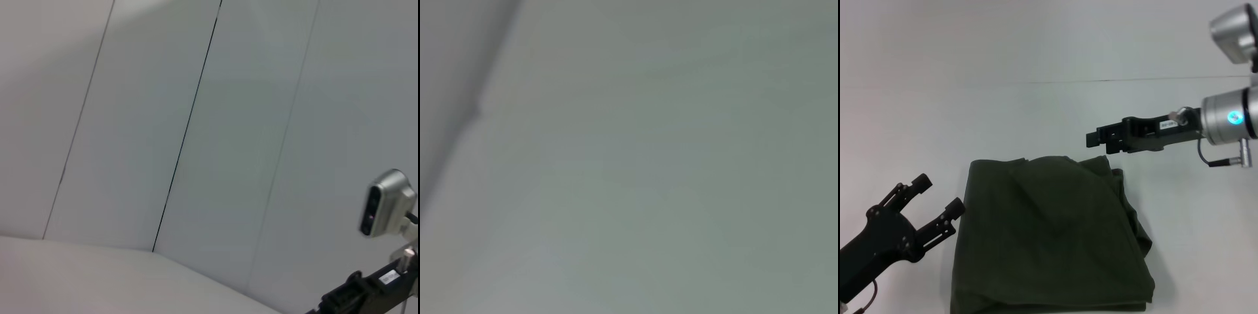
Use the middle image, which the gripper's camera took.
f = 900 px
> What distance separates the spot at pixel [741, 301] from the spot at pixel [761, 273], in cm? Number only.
1.6
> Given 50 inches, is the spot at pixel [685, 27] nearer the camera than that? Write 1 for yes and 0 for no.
1
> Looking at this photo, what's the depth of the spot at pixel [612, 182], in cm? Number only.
58.4
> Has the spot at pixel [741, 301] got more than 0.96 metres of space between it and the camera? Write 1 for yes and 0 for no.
0
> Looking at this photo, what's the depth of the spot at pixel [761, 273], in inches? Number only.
16.7
